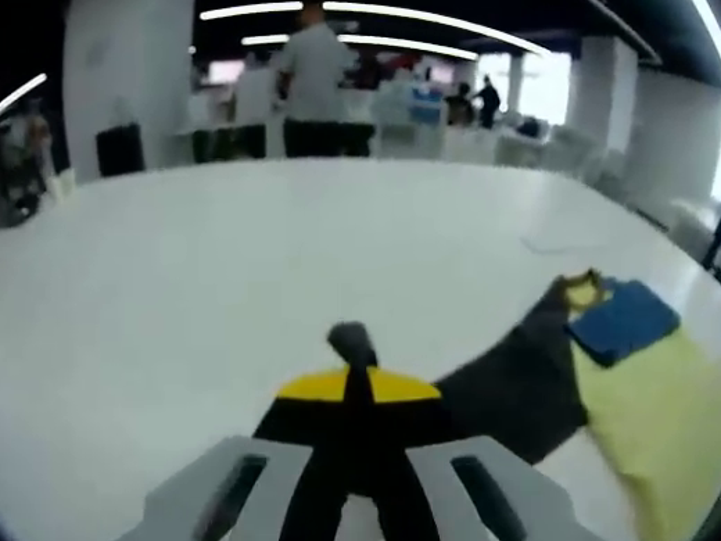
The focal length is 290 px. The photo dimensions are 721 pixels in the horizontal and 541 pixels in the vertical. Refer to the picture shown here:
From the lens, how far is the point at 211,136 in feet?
9.415

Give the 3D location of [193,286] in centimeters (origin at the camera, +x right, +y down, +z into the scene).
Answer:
(-21.9, 2.5, 34.4)

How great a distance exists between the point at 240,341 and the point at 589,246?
2.216ft

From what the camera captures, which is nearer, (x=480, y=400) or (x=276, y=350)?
(x=480, y=400)

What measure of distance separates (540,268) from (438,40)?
6265mm

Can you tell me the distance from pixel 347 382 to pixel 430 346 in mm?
211

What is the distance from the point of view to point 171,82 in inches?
73.47

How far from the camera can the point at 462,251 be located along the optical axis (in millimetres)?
458

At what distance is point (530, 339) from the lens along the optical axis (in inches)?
11.50

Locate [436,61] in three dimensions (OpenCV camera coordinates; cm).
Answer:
(155.5, -413.4, 469.5)

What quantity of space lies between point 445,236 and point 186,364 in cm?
43.6

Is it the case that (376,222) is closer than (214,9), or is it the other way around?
(376,222)

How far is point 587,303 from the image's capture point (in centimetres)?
34.2

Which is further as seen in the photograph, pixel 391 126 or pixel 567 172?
pixel 567 172

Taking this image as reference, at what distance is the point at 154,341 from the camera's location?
10.24 inches

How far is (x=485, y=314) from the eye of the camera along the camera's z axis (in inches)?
13.26

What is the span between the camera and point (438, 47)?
457.7 cm
